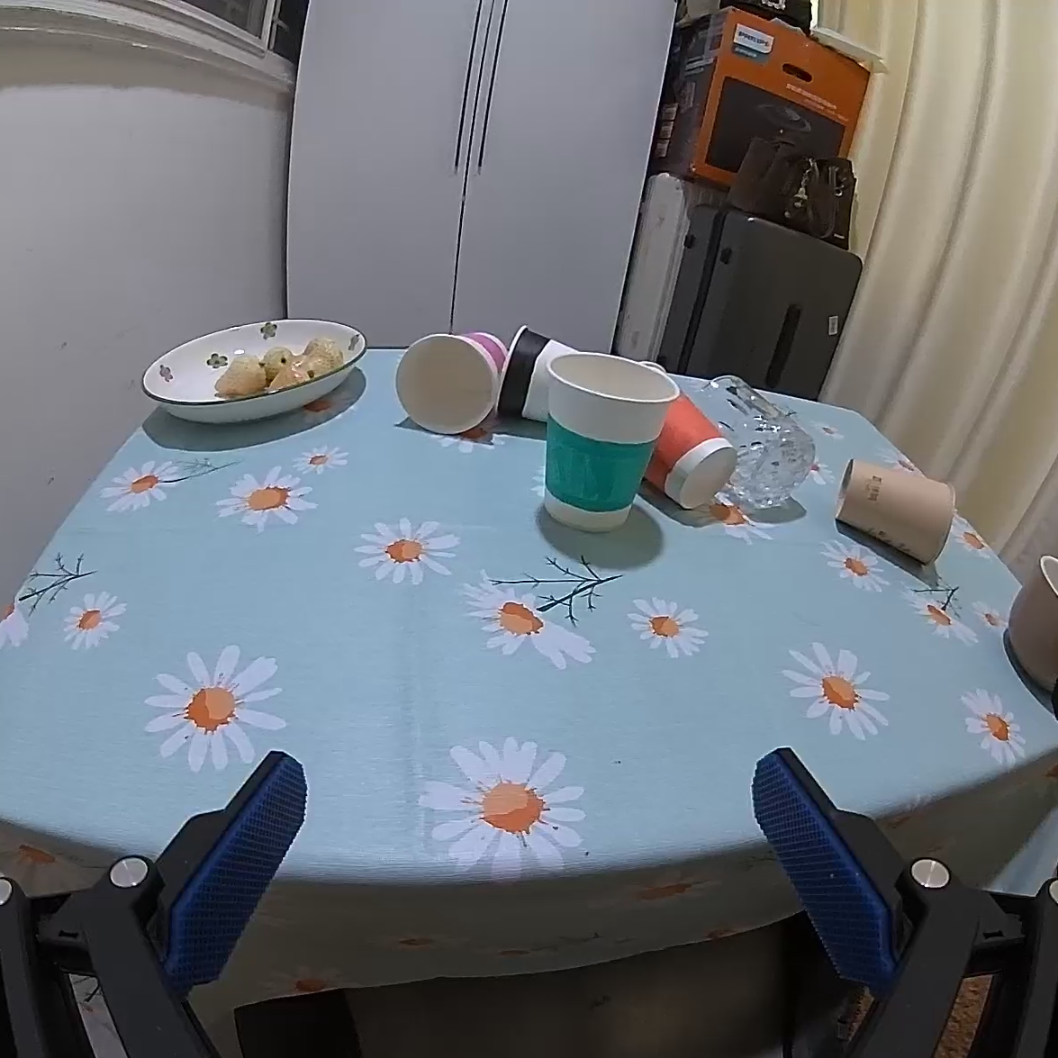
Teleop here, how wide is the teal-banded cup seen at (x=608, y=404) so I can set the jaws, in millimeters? It measures about 60 mm.
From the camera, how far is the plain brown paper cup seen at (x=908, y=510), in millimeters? That's 348 mm.
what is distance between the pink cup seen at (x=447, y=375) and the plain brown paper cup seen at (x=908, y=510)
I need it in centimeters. 35.9 cm
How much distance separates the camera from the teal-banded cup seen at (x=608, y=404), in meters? 0.270 m.
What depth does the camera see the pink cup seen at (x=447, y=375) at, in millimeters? Its depth is about 377 mm.
